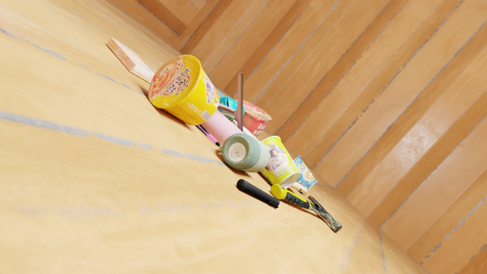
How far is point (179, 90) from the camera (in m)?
0.74
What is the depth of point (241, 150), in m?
0.77
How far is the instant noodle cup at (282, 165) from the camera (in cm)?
96.3
